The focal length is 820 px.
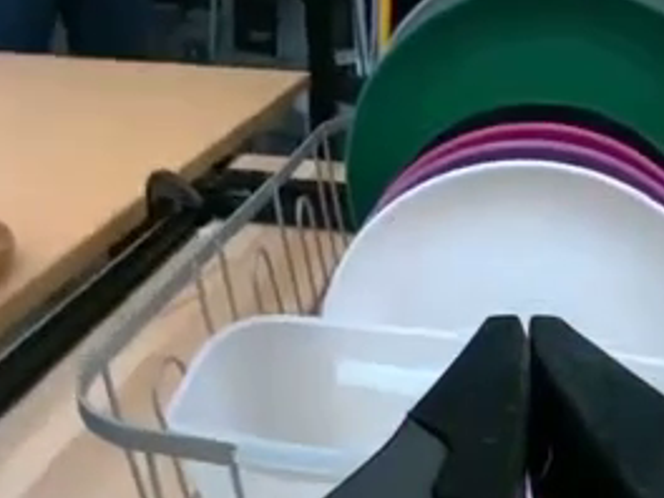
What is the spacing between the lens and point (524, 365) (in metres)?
0.086

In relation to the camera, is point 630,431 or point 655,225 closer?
point 630,431

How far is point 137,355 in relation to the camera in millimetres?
587

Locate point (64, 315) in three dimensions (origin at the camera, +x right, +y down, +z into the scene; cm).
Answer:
(-19.3, 4.8, 62.1)

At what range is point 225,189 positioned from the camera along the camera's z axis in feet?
2.643

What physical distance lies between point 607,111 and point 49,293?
1.599ft

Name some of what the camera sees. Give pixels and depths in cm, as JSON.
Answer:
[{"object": "white plate", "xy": [549, 270], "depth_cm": 35.4}]

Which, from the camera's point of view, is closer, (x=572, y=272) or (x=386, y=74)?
(x=572, y=272)

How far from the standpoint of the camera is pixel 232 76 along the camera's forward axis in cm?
131.6

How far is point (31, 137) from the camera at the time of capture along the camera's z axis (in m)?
1.040

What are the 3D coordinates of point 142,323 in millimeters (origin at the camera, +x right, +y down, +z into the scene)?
(-77, 30, 348)

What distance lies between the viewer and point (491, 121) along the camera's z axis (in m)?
0.426

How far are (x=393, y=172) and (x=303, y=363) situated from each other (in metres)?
0.210

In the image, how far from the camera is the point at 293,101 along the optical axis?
1265mm

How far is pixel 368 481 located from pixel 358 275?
31.9 cm

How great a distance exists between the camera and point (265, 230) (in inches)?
30.31

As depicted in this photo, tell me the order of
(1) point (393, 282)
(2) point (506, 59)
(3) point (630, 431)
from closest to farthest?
1. (3) point (630, 431)
2. (1) point (393, 282)
3. (2) point (506, 59)

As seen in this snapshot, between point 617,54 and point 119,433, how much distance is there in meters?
0.334
